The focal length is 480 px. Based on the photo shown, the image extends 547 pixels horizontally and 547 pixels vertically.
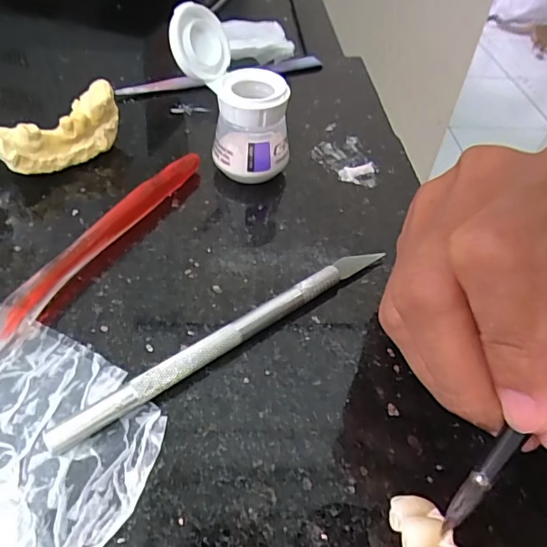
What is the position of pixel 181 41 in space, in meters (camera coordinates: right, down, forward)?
(-0.039, -0.100, 0.197)

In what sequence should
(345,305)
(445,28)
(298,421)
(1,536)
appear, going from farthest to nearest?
(445,28) > (345,305) > (298,421) > (1,536)

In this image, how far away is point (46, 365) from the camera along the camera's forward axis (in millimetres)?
162

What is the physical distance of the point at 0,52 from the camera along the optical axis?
44.5 centimetres

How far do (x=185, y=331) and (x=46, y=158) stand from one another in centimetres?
11.4

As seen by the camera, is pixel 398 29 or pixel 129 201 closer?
pixel 129 201

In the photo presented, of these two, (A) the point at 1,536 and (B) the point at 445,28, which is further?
(B) the point at 445,28

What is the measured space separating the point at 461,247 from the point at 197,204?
14.1cm

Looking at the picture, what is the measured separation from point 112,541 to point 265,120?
16.3 cm

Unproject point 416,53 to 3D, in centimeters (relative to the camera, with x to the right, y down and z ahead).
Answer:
(30.9, -48.0, 102.7)

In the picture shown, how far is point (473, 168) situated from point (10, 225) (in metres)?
0.184

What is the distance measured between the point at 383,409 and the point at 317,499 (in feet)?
0.119

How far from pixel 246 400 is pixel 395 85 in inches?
42.01

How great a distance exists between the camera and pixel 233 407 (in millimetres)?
159

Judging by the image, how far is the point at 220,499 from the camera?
0.141 metres

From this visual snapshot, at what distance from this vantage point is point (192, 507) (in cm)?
13.9

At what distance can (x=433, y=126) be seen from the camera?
4.111 ft

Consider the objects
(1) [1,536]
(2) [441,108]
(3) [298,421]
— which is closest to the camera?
(1) [1,536]

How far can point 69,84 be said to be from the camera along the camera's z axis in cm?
45.1

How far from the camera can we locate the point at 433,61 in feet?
3.529

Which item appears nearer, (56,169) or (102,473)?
(102,473)

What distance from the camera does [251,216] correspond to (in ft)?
0.714

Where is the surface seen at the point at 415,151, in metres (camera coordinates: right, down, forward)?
(0.382, -0.331, 1.295)
